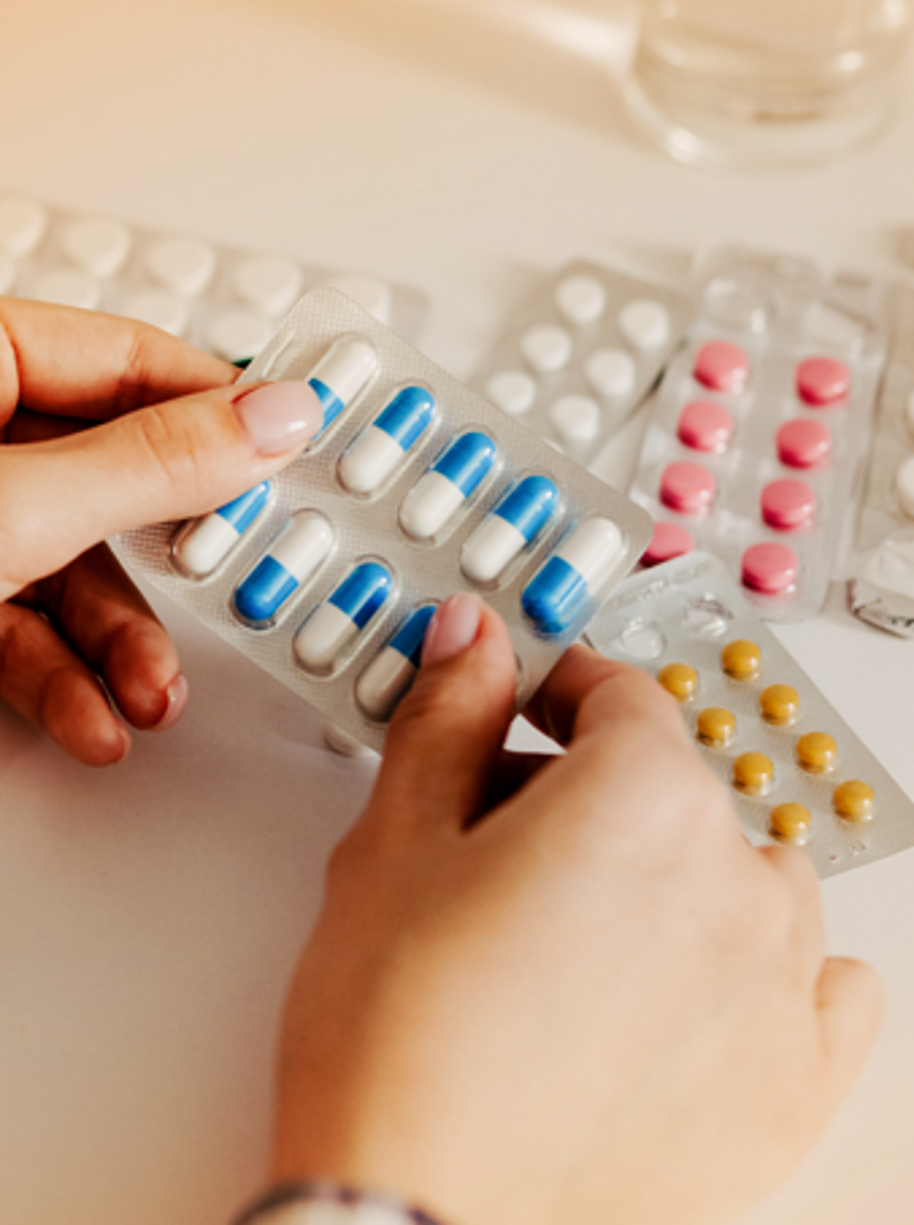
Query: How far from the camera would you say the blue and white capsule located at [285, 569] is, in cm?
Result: 30.6 centimetres
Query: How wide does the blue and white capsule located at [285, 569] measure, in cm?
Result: 0.8 centimetres
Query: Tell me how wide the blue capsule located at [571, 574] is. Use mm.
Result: 9 millimetres
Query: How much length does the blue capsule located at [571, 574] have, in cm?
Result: 2.1 centimetres
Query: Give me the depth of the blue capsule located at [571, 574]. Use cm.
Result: 30.4 centimetres
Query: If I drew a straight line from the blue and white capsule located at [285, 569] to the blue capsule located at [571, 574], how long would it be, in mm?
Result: 47 millimetres
